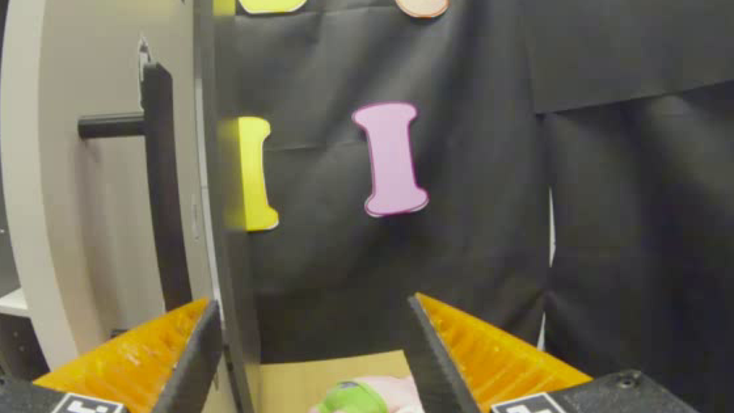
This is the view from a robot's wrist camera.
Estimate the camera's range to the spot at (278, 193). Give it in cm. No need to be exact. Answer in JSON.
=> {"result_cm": 90}
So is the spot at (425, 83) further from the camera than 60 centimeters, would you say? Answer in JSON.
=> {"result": true}
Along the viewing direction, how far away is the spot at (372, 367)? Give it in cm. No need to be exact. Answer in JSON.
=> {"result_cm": 85}
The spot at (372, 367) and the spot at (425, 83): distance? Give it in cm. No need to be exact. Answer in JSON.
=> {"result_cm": 73}
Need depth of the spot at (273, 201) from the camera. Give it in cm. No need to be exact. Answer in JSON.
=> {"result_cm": 90}
